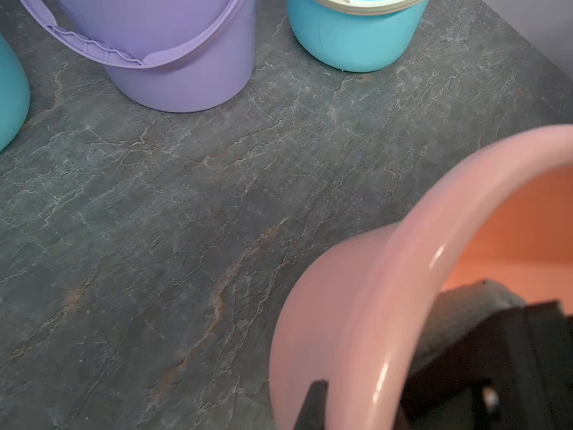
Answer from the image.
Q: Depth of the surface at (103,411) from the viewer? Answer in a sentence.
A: The depth is 26.2 centimetres.
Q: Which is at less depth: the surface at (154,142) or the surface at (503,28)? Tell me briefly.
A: Going with the surface at (154,142).
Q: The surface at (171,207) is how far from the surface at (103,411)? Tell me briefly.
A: Looks like 15.9 centimetres.
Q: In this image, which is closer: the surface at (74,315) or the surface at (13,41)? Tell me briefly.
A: The surface at (74,315), by the look of it.
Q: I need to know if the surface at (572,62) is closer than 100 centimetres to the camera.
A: Yes.
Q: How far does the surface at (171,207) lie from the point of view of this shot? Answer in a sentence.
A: I'd estimate 33.0 centimetres.
